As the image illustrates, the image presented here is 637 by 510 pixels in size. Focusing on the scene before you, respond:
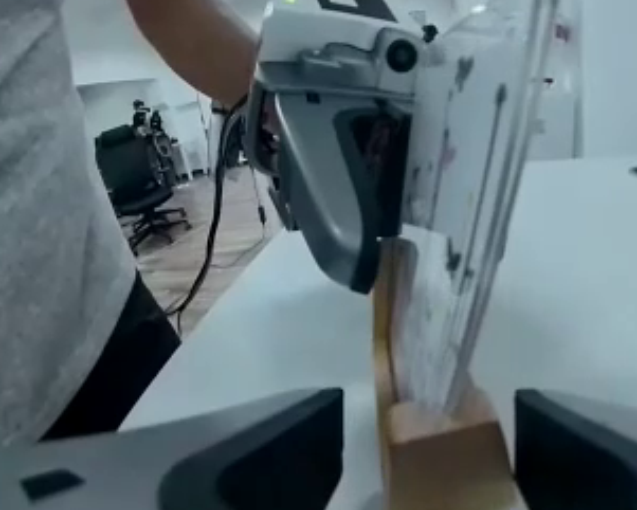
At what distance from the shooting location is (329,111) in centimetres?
12.8

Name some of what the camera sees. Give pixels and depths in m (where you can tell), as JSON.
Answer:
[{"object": "pane", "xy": [498, 172]}, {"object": "base block", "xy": [447, 470], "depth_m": 0.065}]

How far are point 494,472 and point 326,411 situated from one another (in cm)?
5.4

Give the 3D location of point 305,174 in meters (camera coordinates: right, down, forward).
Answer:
(-0.005, -0.026, 0.104)

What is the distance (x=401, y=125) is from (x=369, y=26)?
5.6 cm

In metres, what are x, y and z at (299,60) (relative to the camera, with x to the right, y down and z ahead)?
(-0.014, -0.095, 0.145)

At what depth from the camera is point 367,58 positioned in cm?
14.6

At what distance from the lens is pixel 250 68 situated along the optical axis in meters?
0.252

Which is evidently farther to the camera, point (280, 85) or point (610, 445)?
point (280, 85)

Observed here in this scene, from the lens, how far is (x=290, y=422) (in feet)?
0.273

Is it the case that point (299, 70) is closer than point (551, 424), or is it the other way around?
point (551, 424)

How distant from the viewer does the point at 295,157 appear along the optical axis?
4.32 inches

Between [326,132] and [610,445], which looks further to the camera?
[326,132]

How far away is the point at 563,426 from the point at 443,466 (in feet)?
0.105

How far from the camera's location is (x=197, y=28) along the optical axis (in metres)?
0.250

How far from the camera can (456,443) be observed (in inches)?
2.48

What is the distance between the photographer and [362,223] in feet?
0.298

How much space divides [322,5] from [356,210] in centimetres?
11.5
